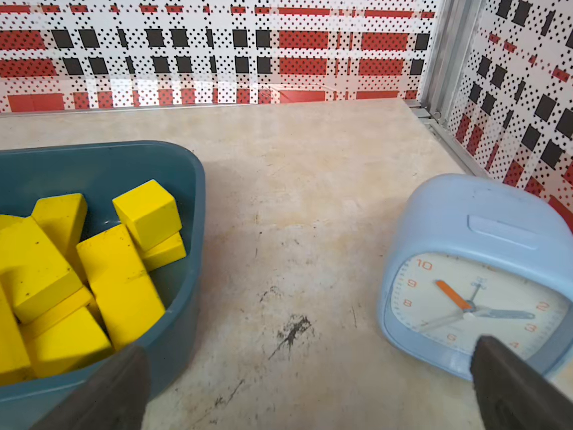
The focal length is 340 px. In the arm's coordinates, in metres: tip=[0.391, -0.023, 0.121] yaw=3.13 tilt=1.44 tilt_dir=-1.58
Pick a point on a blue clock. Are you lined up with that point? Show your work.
Blue clock: at (484, 245)
Where the gripper would land if lowered straight down: below the image
Offset right in the image ≈ 0.078 m
Offset up in the image ≈ 0.058 m
Image right, in the arm's axes = (cos(yaw), sin(yaw)) = (cos(3.13), sin(3.13)) = (-1.000, 0.012)
Image up, in the arm's axes = (-sin(yaw), cos(yaw)) = (-0.012, -1.000)
Move = offset right × image right + offset up × image up = 0.078 × (-1.000, 0.012) + 0.058 × (-0.012, -1.000) = (-0.079, -0.057) m
New position = tip + move = (0.391, -0.023) + (-0.079, -0.057) = (0.312, -0.080) m
Distance to move = √((-0.079)² + (-0.057)²) = 0.097 m
Lined up (within 0.02 m)? 0.097 ≥ 0.02, so no
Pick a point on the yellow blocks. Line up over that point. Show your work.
Yellow blocks: at (28, 262)
Where the gripper would land if lowered straight down: below the image
Offset right in the image ≈ -0.160 m
Offset up in the image ≈ 0.081 m
Image right, in the arm's axes = (cos(yaw), sin(yaw)) = (cos(3.13), sin(3.13)) = (-1.000, 0.012)
Image up, in the arm's axes = (-sin(yaw), cos(yaw)) = (-0.012, -1.000)
Move = offset right × image right + offset up × image up = -0.160 × (-1.000, 0.012) + 0.081 × (-0.012, -1.000) = (0.159, -0.083) m
New position = tip + move = (0.391, -0.023) + (0.159, -0.083) = (0.550, -0.106) m
Distance to move = √(0.159² + (-0.083)²) = 0.179 m
Already lined up (within 0.02 m)? 0.179 ≥ 0.02, so no
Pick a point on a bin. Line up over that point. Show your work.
Bin: at (156, 157)
Where the gripper would land if lowered straight down: below the image
Offset right in the image ≈ -0.111 m
Offset up in the image ≈ 0.157 m
Image right, in the arm's axes = (cos(yaw), sin(yaw)) = (cos(3.13), sin(3.13)) = (-1.000, 0.012)
Image up, in the arm's axes = (-sin(yaw), cos(yaw)) = (-0.012, -1.000)
Move = offset right × image right + offset up × image up = -0.111 × (-1.000, 0.012) + 0.157 × (-0.012, -1.000) = (0.109, -0.158) m
New position = tip + move = (0.391, -0.023) + (0.109, -0.158) = (0.500, -0.181) m
Distance to move = √(0.109² + (-0.158)²) = 0.192 m
Already lined up (within 0.02 m)? 0.192 ≥ 0.02, so no
